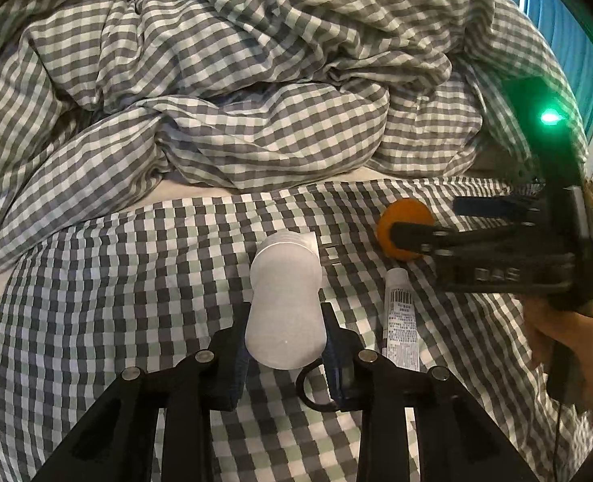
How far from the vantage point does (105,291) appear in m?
0.152

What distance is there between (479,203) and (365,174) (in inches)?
5.83

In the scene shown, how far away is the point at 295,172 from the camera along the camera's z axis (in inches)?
9.25

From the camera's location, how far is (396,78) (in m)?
0.213

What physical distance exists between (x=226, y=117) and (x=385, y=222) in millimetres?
171

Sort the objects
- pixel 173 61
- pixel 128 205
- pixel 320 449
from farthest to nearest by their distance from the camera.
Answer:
pixel 128 205 → pixel 173 61 → pixel 320 449

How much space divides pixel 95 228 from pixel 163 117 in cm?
11.8

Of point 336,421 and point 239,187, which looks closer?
point 336,421

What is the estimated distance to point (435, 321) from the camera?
0.173 m

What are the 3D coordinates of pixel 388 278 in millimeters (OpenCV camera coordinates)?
(73, 29, 185)

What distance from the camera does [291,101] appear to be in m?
0.220

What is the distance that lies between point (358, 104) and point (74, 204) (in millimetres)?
296

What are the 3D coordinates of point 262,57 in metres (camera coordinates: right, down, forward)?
(-0.028, -0.165, 0.178)

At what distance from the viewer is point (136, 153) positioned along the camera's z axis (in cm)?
17.3

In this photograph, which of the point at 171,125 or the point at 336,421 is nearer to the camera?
the point at 336,421

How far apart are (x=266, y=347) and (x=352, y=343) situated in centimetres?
3.3

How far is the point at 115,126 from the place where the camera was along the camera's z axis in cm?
15.9

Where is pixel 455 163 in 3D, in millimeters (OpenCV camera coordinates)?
(233, -114, 298)

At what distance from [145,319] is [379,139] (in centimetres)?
29.6

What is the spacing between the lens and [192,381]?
6.2 cm

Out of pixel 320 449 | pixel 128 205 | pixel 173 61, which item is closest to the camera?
pixel 320 449

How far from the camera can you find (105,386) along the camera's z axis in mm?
108

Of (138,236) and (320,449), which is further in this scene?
(138,236)
